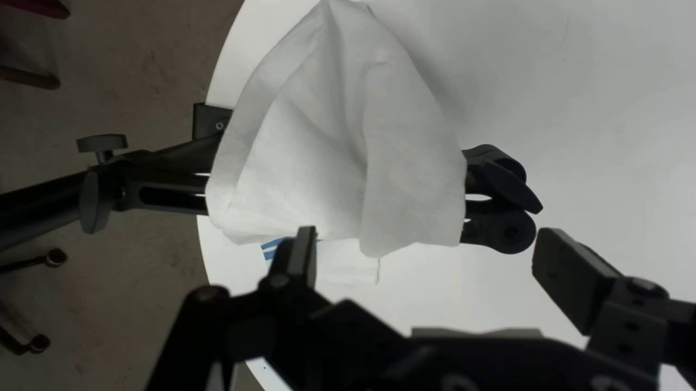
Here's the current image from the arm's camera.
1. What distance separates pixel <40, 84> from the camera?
126.5 cm
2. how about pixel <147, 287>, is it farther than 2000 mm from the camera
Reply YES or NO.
NO
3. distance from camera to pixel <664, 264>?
44.3 cm
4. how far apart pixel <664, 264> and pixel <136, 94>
136.6 cm
